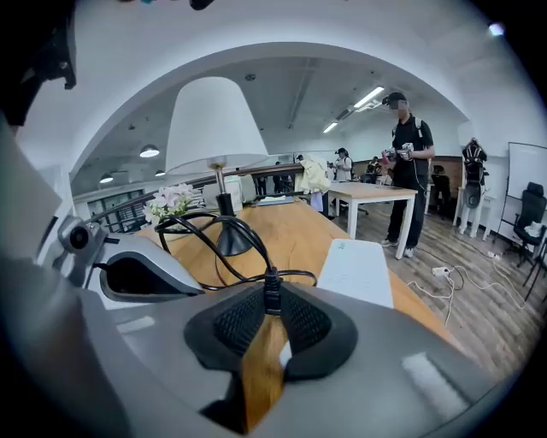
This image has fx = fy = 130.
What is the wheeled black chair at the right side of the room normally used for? It is normally used for sitting on, such as when working at a desk.
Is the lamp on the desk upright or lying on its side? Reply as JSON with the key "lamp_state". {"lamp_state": "upright"}
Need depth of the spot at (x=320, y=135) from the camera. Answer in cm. 457.6 centimetres
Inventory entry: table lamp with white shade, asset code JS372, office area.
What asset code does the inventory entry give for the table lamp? JS372
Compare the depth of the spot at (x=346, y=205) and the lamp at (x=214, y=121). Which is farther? The spot at (x=346, y=205)
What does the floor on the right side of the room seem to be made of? Wood or wood-look planks
